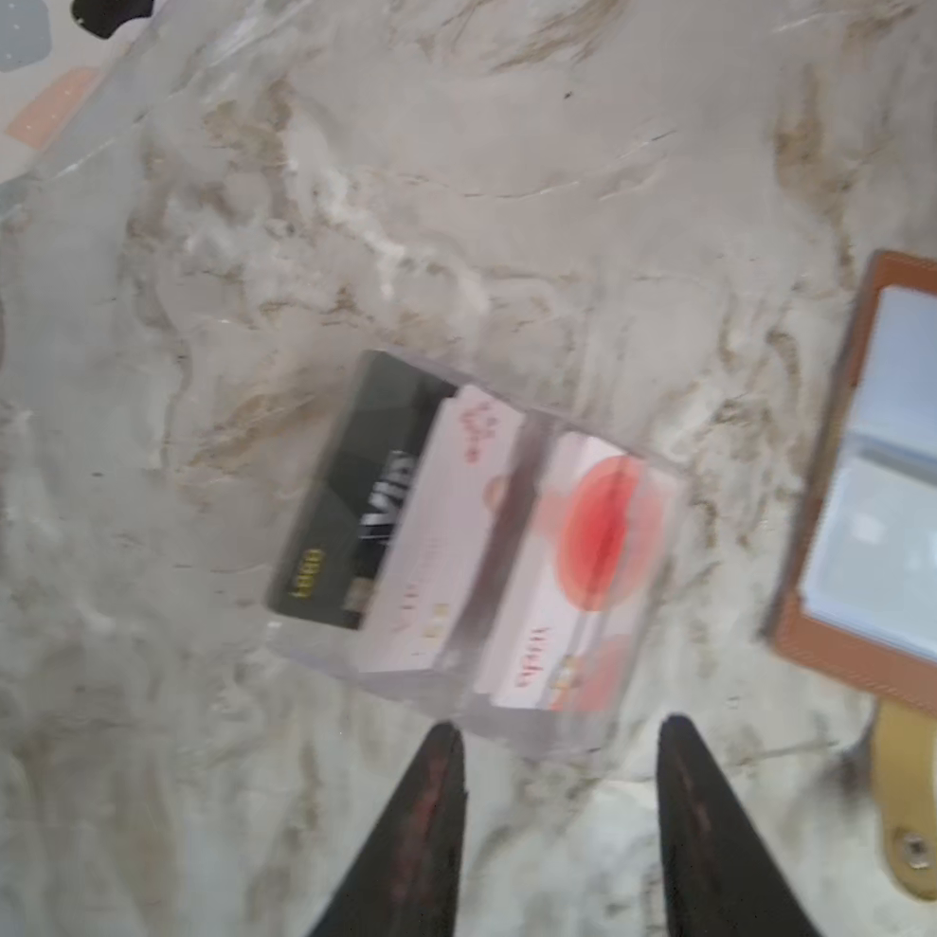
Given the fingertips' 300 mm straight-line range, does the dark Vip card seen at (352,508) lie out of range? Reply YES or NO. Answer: NO
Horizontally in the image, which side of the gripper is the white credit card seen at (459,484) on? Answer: left
